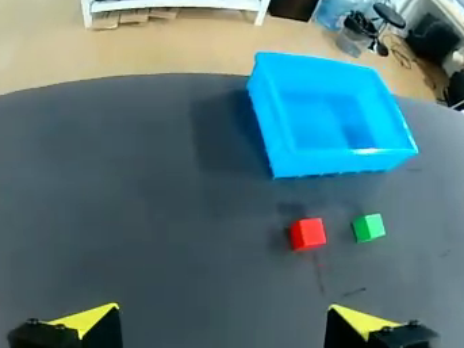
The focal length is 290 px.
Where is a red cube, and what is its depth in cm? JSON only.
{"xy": [306, 233], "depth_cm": 30.8}
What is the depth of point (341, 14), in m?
1.626
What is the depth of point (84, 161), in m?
0.314
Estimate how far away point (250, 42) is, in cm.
153.9
